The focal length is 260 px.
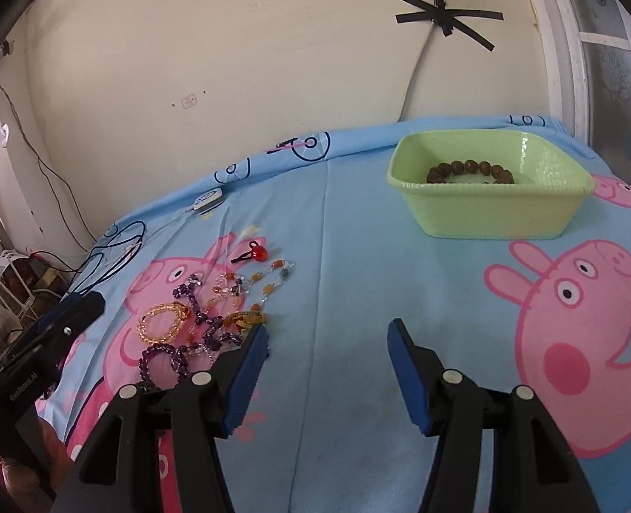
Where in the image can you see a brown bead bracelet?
[469, 170]

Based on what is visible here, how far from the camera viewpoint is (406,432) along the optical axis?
0.310 feet

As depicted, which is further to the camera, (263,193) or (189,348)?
(263,193)

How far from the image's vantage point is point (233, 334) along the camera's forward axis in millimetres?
173

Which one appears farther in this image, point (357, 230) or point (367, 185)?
point (367, 185)

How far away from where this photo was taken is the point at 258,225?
30.4cm

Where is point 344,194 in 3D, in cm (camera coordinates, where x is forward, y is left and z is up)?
(30.4, -3.5, 7.4)

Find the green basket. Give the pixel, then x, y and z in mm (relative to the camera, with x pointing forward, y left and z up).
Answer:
[494, 215], at (148, -123, 29)

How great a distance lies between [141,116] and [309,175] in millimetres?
411

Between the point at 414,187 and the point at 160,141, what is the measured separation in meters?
0.536

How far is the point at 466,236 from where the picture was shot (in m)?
0.177

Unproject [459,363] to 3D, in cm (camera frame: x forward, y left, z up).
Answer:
(11.1, -7.4, -5.5)

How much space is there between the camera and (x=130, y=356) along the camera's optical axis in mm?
188

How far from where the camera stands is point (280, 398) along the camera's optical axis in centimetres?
12.8

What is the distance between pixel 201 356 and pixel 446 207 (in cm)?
20.4

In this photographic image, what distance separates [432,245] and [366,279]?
5.9cm

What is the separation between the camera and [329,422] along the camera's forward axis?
110 millimetres

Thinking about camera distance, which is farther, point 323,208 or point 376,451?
point 323,208

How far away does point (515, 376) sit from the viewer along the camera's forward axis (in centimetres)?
9.2
